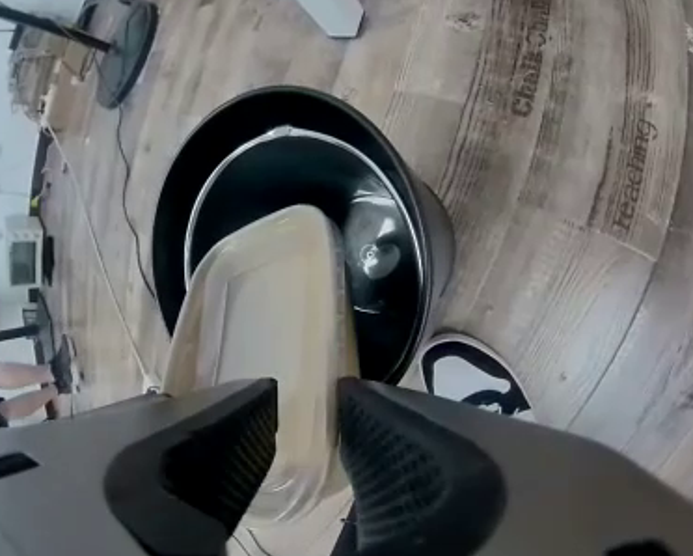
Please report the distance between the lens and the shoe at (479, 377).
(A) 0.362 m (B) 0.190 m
A
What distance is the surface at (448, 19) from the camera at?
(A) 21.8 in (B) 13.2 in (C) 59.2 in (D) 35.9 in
B
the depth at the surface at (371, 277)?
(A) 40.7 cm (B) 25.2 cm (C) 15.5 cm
A
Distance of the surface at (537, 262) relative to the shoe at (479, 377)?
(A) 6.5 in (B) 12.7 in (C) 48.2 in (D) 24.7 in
A
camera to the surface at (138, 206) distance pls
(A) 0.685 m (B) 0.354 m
A
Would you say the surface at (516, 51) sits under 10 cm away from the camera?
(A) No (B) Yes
A
